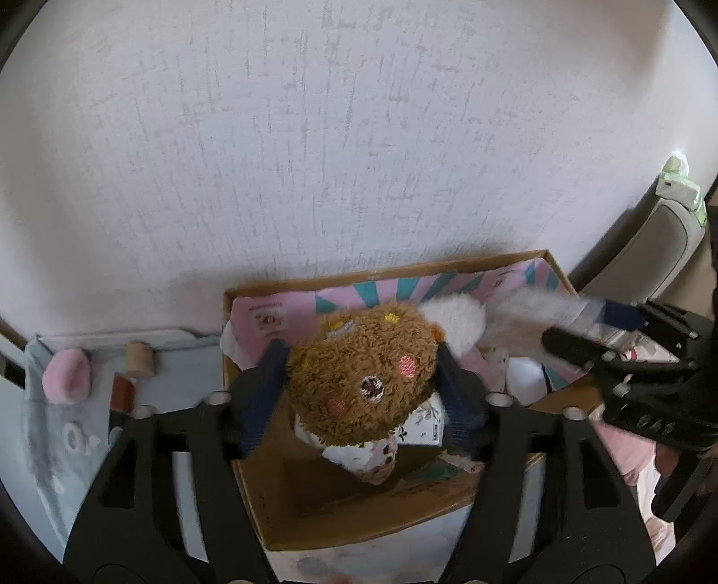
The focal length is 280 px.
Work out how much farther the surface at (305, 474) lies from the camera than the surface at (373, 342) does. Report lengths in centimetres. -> 7.8 cm.
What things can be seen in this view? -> plush toy, cardboard box, striped fabric, black grippers, pink object, tan cylinder, pale wall
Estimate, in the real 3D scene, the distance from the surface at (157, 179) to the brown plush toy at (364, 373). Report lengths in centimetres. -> 14.1 cm.
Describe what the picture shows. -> A black gripper holds a fuzzy brown plush toy over an open cardboard box that stands against a pale textured wall, with another black gripper reaching in from the right.
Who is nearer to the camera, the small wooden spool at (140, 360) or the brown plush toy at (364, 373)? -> The brown plush toy.
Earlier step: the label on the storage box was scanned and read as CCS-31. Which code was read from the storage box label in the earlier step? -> CCS-31
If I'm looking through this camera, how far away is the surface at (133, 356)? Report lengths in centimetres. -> 19.5 cm.
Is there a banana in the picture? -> No, there isn't
